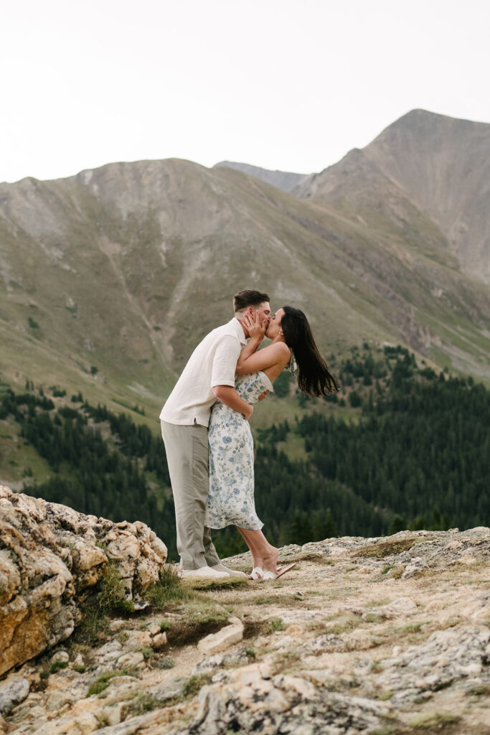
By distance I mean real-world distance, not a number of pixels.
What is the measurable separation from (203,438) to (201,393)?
28.0 inches

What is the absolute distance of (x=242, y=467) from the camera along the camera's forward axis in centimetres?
1007

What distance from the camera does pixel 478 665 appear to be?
497cm

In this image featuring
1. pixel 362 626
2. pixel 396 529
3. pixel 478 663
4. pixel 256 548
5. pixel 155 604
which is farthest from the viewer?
pixel 396 529

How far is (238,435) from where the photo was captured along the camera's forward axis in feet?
33.0

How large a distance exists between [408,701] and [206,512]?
593cm

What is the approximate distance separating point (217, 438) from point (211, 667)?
4534mm

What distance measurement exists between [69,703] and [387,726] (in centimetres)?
305

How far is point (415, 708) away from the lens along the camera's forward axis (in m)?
4.45

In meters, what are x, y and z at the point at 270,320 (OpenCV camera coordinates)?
(0.41, -0.75, 10.34)

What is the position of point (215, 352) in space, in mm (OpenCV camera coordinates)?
(-452, -226, 9984)

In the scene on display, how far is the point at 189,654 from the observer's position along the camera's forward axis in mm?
6527

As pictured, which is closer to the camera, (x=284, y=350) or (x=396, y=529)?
(x=284, y=350)

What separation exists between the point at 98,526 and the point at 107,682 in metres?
2.79

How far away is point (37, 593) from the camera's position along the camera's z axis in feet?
21.9

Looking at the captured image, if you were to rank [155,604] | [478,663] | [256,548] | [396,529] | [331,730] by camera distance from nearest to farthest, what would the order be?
1. [331,730]
2. [478,663]
3. [155,604]
4. [256,548]
5. [396,529]

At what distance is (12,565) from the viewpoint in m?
6.52

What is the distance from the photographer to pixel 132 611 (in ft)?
24.7

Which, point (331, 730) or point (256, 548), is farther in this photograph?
point (256, 548)

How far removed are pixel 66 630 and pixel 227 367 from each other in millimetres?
4322

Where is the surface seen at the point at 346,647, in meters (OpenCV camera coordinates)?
(0.92, 2.54, 5.89)

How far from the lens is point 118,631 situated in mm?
7129

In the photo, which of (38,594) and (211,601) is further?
(211,601)
